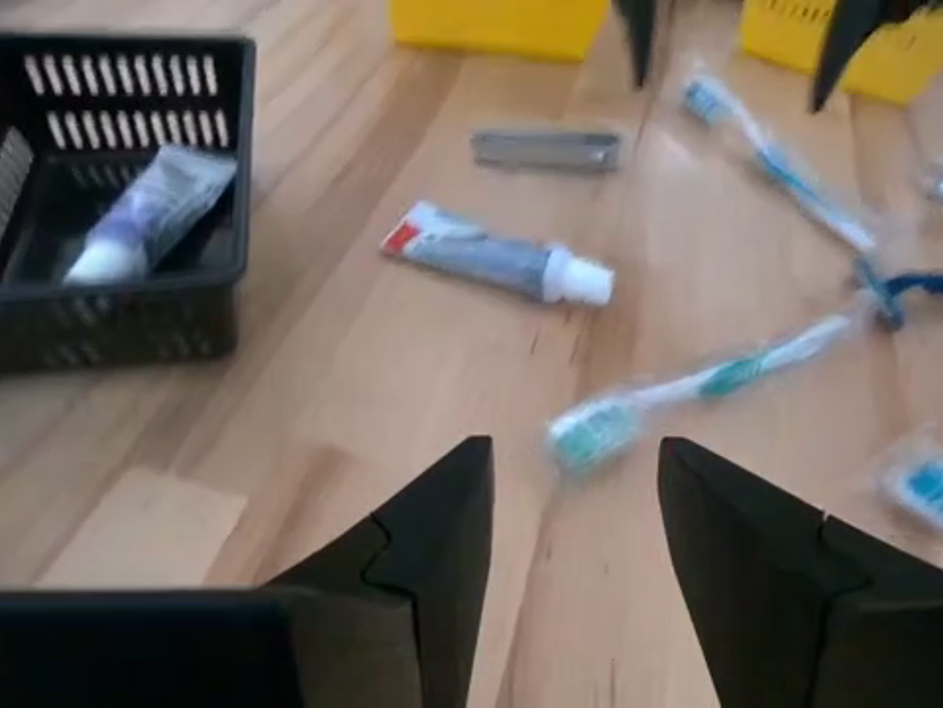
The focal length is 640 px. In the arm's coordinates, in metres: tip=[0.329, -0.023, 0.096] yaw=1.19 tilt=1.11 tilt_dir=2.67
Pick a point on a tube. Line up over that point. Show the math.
Tube: pixel (146, 213)
Spot straight below the gripper: (502, 664)
Gap right in the picture ~ -0.146 m
Gap up in the picture ~ 0.149 m
Picture right, in the arm's axes = (cos(yaw), sin(yaw)) = (cos(1.19), sin(1.19)) = (0.372, 0.928)
Picture up, in the arm's axes = (-sin(yaw), cos(yaw)) = (-0.928, 0.372)
Move = gap right * picture right + gap up * picture up = -0.146 * (0.372, 0.928) + 0.149 * (-0.928, 0.372) = (-0.193, -0.080) m
New position = tip + move = (0.329, -0.023) + (-0.193, -0.080) = (0.136, -0.103) m
Length of the move = sqrt((-0.193)**2 + (-0.080)**2) = 0.209 m
Lined up before moving (within 0.02 m)? 0.209 >= 0.02, so no
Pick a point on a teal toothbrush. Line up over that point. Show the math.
Teal toothbrush: pixel (694, 384)
Spot straight below the gripper: (502, 664)
Gap right in the picture ~ 0.072 m
Gap up in the picture ~ 0.101 m
Picture right, in the arm's axes = (cos(yaw), sin(yaw)) = (cos(1.19), sin(1.19)) = (0.372, 0.928)
Picture up, in the arm's axes = (-sin(yaw), cos(yaw)) = (-0.928, 0.372)
Move = gap right * picture right + gap up * picture up = 0.072 * (0.372, 0.928) + 0.101 * (-0.928, 0.372) = (-0.067, 0.104) m
New position = tip + move = (0.329, -0.023) + (-0.067, 0.104) = (0.262, 0.081) m
Length of the move = sqrt((-0.067)**2 + 0.104**2) = 0.124 m
Lined up before moving (within 0.02 m)? 0.124 >= 0.02, so no
